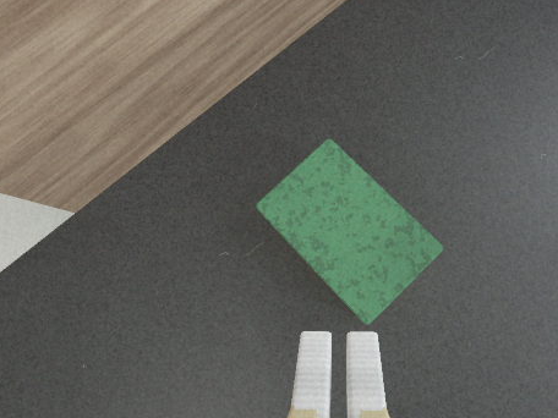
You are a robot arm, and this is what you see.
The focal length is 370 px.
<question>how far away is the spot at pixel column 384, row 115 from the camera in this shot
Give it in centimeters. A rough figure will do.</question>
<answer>Maybe 25 cm.</answer>
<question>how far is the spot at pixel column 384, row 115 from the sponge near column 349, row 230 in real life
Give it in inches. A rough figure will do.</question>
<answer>4 in or so.</answer>
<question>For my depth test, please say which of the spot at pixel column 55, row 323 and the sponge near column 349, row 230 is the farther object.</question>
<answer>The spot at pixel column 55, row 323 is more distant.</answer>
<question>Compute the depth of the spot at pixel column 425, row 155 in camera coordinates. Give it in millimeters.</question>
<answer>About 242 mm.</answer>
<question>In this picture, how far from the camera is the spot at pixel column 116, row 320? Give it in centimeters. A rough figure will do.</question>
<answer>Around 26 cm.</answer>
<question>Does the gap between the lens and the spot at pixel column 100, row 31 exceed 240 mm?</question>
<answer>Yes</answer>
